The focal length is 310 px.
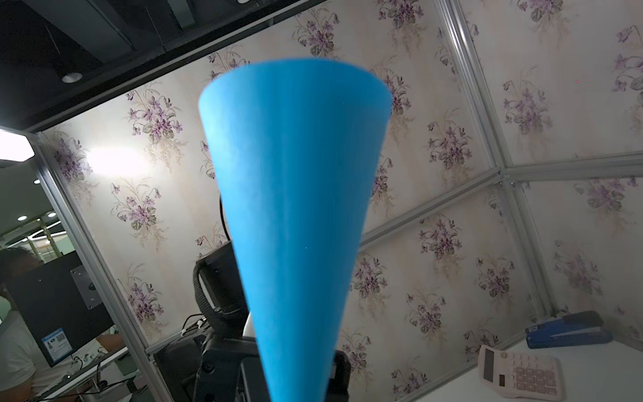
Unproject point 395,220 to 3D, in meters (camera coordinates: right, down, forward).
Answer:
(0.190, 0.050, 0.839)

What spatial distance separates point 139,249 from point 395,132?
0.707 meters

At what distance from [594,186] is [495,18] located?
1.313ft

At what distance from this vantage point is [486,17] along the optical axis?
772 mm

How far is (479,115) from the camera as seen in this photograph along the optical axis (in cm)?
86.3

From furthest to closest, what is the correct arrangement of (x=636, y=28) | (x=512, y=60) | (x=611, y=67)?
1. (x=512, y=60)
2. (x=611, y=67)
3. (x=636, y=28)

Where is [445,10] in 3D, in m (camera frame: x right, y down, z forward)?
(0.304, -0.441, 0.833)

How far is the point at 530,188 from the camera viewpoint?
2.773ft

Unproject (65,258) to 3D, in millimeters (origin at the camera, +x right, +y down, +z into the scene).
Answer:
(-674, 140, 736)

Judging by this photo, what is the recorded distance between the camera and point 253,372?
0.179 metres

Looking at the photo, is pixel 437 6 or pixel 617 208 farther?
pixel 437 6

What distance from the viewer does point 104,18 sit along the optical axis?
253.9cm

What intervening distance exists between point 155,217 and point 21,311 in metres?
0.376

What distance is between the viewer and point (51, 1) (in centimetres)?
210.5

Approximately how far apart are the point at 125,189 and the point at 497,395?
3.158 feet

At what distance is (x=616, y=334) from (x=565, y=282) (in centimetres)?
13.6

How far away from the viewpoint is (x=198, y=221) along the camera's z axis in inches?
29.21

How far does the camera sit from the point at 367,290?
84.1 cm

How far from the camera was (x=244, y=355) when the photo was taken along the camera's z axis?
0.602 feet

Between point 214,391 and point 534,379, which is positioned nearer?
point 214,391

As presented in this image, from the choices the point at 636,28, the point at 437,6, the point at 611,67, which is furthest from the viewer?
the point at 437,6

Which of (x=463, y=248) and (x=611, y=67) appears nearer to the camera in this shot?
(x=611, y=67)

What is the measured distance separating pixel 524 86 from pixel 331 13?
1.548 feet
